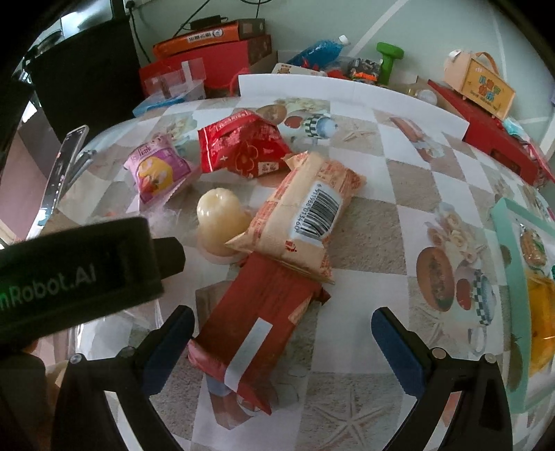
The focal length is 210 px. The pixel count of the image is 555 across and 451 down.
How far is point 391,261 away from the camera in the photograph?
5.39 inches

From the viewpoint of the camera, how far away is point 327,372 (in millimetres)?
104

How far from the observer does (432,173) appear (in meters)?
0.183

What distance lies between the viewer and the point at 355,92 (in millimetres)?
246

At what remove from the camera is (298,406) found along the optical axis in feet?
0.311

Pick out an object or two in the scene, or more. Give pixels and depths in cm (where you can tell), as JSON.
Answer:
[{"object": "beige packet", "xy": [305, 218], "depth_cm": 11.1}, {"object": "dark red packet", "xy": [256, 326], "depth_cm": 9.6}, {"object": "jelly cup", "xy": [220, 218], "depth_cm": 11.9}, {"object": "white board", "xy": [347, 90], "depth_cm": 24.7}, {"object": "green toy", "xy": [390, 58]}, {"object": "small carton", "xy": [478, 83]}]

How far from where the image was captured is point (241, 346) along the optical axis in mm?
91

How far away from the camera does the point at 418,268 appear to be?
0.437 ft

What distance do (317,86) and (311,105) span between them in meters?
0.064

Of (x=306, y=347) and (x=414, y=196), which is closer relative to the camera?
(x=306, y=347)

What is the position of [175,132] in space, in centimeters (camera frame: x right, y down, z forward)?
(-13.5, -14.4, 22.2)

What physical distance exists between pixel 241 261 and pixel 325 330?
6.8 centimetres

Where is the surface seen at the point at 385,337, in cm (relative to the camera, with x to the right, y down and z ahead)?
(5.0, 4.5, 8.7)

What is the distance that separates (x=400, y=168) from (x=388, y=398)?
0.664 feet

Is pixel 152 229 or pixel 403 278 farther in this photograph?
pixel 152 229

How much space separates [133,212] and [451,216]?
0.995ft

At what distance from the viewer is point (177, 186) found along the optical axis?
0.481 ft

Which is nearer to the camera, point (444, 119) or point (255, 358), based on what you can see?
point (255, 358)
